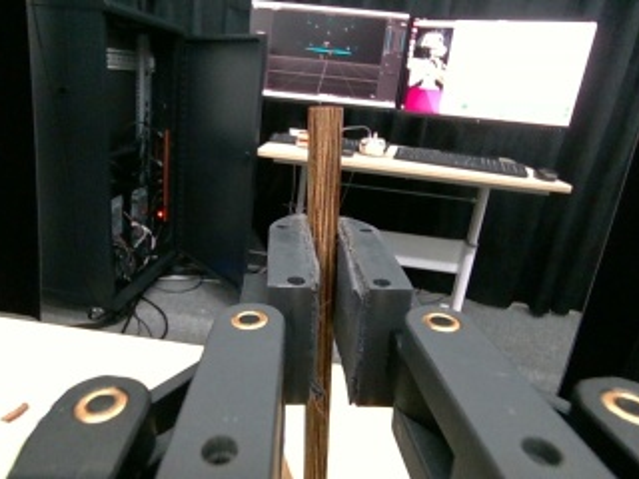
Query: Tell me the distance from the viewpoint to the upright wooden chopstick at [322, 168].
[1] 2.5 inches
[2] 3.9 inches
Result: 2
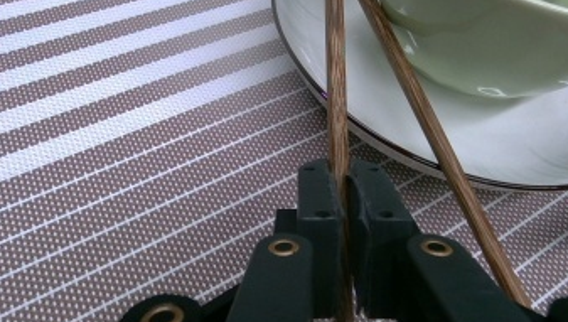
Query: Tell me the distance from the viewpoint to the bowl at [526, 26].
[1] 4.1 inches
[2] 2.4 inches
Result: 1
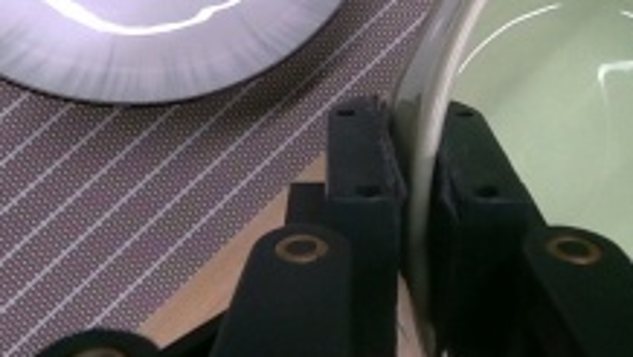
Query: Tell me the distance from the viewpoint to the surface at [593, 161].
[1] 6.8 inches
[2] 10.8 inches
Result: 1
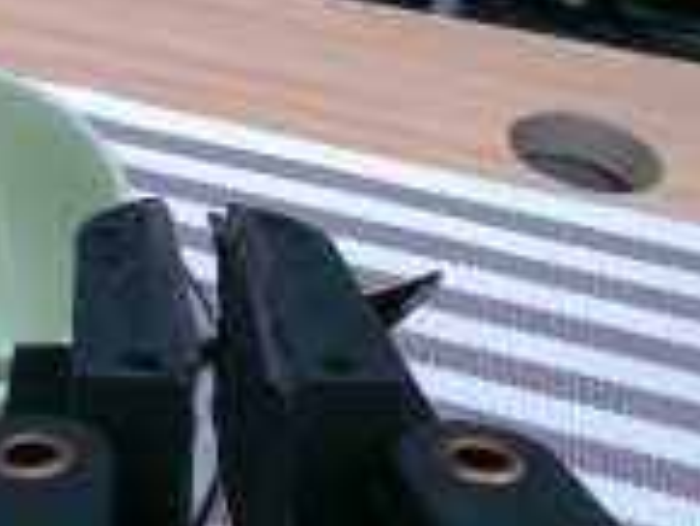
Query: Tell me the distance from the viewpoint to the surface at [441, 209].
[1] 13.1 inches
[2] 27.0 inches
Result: 1
